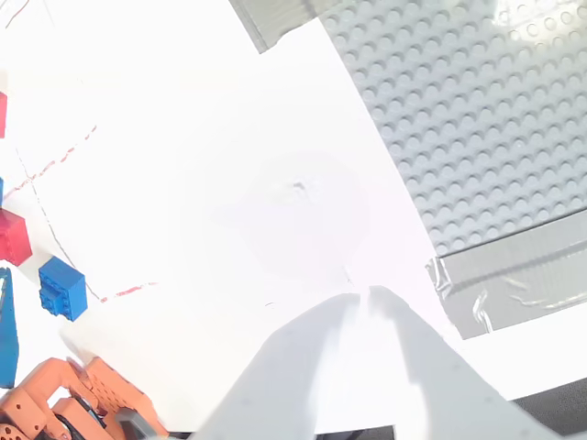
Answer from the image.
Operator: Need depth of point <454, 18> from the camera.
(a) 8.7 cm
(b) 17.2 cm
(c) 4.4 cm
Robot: b
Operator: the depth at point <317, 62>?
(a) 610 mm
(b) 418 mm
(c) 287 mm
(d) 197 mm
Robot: d
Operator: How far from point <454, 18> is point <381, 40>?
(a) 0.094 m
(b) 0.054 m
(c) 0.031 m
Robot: c
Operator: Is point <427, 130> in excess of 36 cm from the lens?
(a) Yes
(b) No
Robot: b
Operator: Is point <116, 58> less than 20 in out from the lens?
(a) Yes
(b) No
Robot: a
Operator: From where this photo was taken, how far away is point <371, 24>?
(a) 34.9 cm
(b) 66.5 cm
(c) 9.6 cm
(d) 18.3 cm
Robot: d
